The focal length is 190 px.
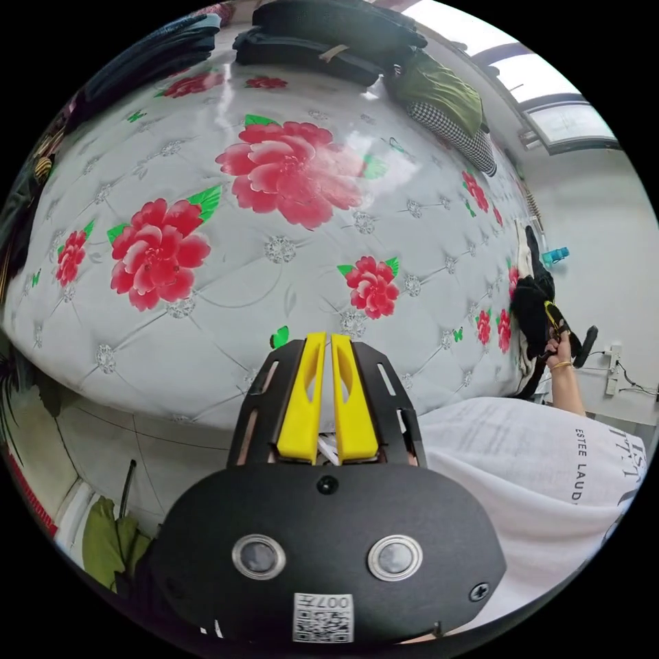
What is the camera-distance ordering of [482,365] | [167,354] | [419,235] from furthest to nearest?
[482,365] → [419,235] → [167,354]

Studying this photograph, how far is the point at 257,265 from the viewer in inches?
7.47

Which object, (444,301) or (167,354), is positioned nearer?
(167,354)

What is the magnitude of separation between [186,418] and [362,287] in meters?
0.26

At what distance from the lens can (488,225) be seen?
399mm

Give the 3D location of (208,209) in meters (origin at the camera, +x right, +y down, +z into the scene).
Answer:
(-0.139, -0.142, 0.164)

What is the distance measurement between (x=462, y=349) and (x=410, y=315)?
16.6 cm

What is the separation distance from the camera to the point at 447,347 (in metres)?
0.31

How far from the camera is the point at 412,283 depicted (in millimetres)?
267

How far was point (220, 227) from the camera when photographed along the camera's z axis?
0.564 ft

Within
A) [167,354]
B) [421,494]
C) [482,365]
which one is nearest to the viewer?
[421,494]

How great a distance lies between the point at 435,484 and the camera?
0.04 m

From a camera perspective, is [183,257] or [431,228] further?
[431,228]

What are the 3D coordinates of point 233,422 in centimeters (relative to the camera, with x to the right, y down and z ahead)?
(-10.8, 9.6, 18.4)

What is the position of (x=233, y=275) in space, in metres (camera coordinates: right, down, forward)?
(-0.102, -0.062, 0.182)

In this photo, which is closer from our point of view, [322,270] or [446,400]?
[322,270]

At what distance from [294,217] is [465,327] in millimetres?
361

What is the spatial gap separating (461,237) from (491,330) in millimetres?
246

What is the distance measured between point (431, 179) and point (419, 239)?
0.585ft

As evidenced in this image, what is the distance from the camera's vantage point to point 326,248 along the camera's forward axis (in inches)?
8.53

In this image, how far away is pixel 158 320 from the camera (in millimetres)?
153

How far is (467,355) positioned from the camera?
1.112 feet

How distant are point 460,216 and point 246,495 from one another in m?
0.53
